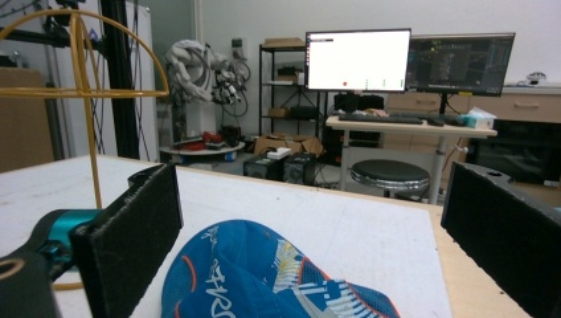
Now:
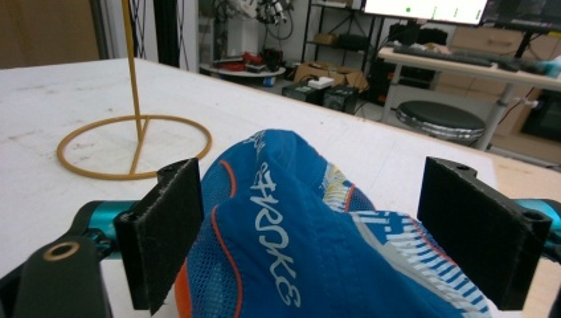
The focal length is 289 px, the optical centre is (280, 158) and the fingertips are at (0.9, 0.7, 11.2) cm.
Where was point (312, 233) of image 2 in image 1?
[254, 312]
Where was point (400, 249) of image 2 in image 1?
[337, 312]
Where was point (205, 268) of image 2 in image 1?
out of view
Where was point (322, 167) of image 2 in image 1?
[273, 247]
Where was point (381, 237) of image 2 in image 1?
[321, 305]
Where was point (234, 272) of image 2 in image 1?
out of view
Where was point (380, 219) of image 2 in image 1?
[319, 288]
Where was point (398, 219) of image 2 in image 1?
[336, 285]
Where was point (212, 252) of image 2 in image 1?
out of view
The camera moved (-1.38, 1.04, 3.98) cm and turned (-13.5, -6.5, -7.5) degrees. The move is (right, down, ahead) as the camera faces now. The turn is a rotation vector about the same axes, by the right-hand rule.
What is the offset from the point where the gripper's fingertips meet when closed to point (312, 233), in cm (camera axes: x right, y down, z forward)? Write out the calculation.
Same point in image 1: (254, 312)
Lens distortion: small
Corrected for the turn = (254, 312) rotated by (13.5, 6.5, 7.5) degrees = (274, 230)
Parallax in x = 274 - 312 = -38 px
Pixels from centre = 274 - 280 = -6 px
Depth = (focal length * move right - pixels from centre * move ahead) / parallax = (289 * (-1.38) - (-6) * 3.98) / (-38) = (-398.82 - (-23.88)) / (-38) = -374.94 / (-38) = 9.9 cm
Right of the camera = (x - centre x) * depth / focal length = (312 - 280) * 9.9 / 289 = 1.1 cm
Down from the camera = (y - centre y) * depth / focal length = (233 - 158) * 9.9 / 289 = 2.6 cm
From the fingertips = (right, down, depth) - fingertips = (1.1, 2.6, 9.9) - (0.9, 0.7, 11.2) = (0.2, 1.9, -1.3) cm
Between the fingers? maybe
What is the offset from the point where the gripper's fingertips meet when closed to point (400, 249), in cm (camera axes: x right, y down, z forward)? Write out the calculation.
Same point in image 1: (337, 312)
Lens distortion: small
Corrected for the turn = (337, 312) rotated by (13.5, 6.5, 7.5) degrees = (350, 243)
Parallax in x = 350 - 400 = -50 px
Pixels from centre = 350 - 280 = 70 px
Depth = (focal length * move right - pixels from centre * move ahead) / parallax = (289 * (-1.38) - 70 * 3.98) / (-50) = (-398.82 - 278.6) / (-50) = -677.42 / (-50) = 13.5 cm
Right of the camera = (x - centre x) * depth / focal length = (400 - 280) * 13.5 / 289 = 5.6 cm
Down from the camera = (y - centre y) * depth / focal length = (249 - 158) * 13.5 / 289 = 4.3 cm
From the fingertips = (right, down, depth) - fingertips = (5.6, 4.3, 13.5) - (0.9, 0.7, 11.2) = (4.7, 3.6, 2.3) cm
Between the fingers? no
